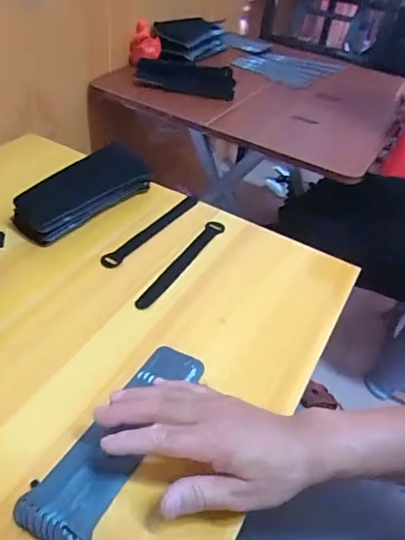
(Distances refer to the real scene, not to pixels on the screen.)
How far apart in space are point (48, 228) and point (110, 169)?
13.1cm

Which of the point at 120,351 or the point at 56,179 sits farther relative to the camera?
the point at 56,179

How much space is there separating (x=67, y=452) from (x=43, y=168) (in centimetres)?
47.8

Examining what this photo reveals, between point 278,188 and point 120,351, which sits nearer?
point 120,351

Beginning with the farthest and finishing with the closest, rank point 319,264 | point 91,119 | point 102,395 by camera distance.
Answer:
point 91,119
point 319,264
point 102,395

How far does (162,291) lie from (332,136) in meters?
0.583

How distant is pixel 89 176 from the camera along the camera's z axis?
630mm

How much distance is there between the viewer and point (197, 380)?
1.484ft

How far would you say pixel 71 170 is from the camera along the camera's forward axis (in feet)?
2.023

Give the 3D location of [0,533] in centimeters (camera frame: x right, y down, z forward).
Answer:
(-14.9, 19.4, 33.5)

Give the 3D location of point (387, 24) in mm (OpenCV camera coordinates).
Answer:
(603, -802, 1499)

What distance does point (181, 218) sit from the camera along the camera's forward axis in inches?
24.98

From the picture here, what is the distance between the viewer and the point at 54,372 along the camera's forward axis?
1.452ft

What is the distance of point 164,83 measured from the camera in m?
0.897

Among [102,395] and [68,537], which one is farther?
[102,395]

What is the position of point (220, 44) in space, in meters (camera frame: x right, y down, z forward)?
(0.043, -0.543, 1.093)

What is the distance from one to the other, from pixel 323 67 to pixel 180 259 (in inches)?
32.28

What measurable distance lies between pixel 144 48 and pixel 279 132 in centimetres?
36.0

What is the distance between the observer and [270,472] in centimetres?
33.5

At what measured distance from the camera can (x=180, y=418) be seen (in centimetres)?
35.1

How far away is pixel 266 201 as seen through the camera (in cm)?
164.8

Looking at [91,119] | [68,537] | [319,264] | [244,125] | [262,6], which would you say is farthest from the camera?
[262,6]

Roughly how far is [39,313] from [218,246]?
0.245 meters
